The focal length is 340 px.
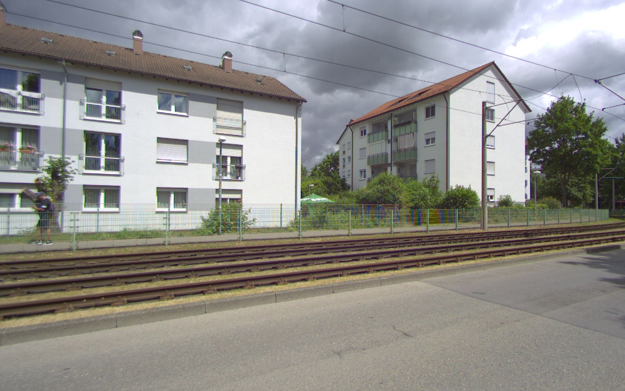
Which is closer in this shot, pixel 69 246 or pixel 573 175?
pixel 69 246

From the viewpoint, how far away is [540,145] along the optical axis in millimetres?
47193

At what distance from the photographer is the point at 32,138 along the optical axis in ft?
56.9

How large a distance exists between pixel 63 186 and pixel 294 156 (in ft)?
43.3

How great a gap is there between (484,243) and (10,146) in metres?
21.6

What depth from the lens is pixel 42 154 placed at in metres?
17.2

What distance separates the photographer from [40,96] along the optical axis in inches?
675

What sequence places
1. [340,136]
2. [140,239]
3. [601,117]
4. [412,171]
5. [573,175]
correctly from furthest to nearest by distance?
[340,136] → [573,175] → [601,117] → [412,171] → [140,239]

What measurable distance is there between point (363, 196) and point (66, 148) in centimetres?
1680

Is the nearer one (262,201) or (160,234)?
(160,234)

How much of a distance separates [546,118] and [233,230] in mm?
45398

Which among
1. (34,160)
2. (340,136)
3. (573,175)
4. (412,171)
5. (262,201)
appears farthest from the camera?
(340,136)

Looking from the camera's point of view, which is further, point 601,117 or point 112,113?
point 601,117

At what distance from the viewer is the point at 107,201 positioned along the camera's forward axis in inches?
744

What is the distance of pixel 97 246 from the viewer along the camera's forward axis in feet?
34.2

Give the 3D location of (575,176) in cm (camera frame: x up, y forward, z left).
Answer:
(267, 4926, -3860)

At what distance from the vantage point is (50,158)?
14.6 meters

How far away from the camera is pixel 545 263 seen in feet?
25.8

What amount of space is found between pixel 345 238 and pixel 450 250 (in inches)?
157

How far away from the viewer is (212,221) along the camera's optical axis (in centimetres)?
1446

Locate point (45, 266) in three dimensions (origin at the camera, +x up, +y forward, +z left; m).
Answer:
(-1.64, 8.28, 6.45)

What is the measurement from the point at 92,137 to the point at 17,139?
3078mm

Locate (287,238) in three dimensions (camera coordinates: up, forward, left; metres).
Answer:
(-1.62, 13.20, 0.97)
